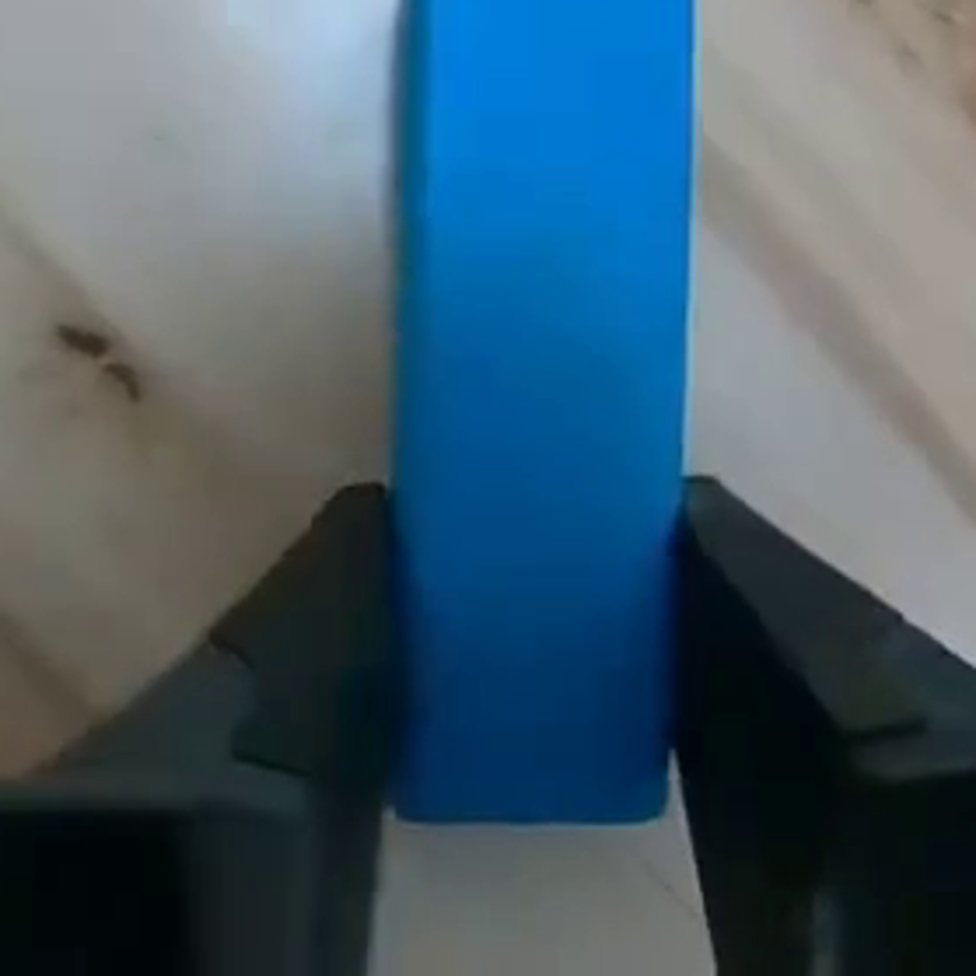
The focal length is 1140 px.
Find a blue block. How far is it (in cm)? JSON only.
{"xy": [550, 29], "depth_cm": 8.1}
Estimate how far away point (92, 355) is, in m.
0.09
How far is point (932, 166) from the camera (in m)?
0.10
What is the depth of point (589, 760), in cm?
8.3
